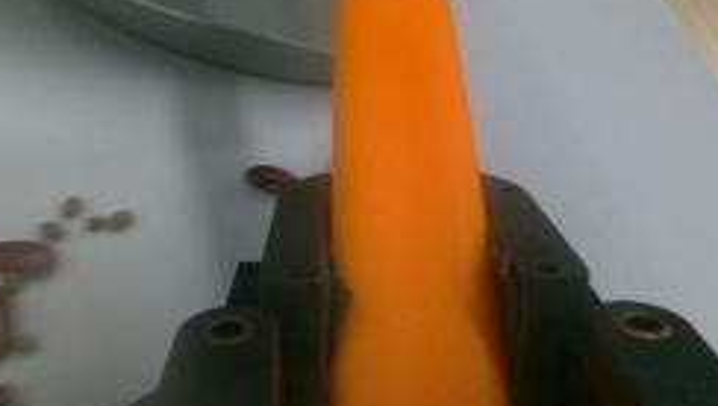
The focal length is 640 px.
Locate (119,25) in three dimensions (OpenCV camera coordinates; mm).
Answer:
(-73, -55, 192)

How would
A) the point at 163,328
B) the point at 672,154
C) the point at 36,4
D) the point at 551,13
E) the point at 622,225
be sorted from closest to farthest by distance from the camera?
the point at 163,328 < the point at 36,4 < the point at 622,225 < the point at 672,154 < the point at 551,13

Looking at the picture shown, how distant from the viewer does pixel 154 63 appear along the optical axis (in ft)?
0.639

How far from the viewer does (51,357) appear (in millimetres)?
142

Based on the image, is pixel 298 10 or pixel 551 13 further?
pixel 551 13

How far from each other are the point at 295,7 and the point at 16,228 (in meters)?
0.117

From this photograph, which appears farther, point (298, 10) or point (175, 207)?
point (298, 10)

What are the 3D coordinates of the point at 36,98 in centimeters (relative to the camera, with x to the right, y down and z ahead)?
(-9.1, -2.9, 17.6)

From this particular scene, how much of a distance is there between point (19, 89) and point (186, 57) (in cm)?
4.9

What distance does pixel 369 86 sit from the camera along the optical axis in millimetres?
84

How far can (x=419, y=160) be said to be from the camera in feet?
0.251

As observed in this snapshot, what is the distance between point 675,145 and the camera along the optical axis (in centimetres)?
24.7

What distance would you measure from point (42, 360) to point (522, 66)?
0.191m

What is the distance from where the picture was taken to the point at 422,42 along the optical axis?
0.086 meters

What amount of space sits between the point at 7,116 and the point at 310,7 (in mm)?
104

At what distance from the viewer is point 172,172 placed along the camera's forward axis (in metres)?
0.176

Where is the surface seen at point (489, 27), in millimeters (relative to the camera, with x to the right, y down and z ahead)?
(52, -69, 253)

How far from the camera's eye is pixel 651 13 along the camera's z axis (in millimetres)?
293

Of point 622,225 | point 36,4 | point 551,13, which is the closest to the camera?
point 36,4

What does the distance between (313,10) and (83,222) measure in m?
0.109

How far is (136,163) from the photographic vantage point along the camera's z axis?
17.5 cm

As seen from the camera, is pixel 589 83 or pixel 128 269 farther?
pixel 589 83

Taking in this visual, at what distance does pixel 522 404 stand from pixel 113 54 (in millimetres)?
165
